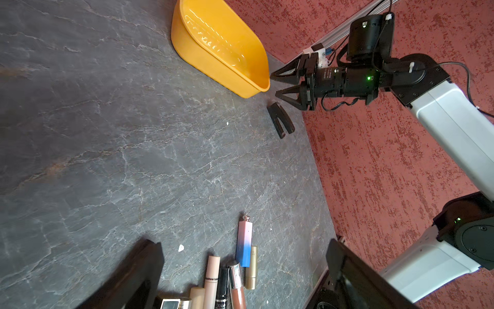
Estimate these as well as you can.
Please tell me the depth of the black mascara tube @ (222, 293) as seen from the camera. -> Its depth is about 0.261 m.
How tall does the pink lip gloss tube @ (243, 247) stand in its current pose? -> I'd say 0.020 m.
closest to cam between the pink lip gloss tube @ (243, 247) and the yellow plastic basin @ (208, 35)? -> It looks like the pink lip gloss tube is nearer.
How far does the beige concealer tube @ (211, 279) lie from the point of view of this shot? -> Estimated at 0.255 m.
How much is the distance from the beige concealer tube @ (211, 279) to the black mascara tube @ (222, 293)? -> That's roughly 0.029 m.
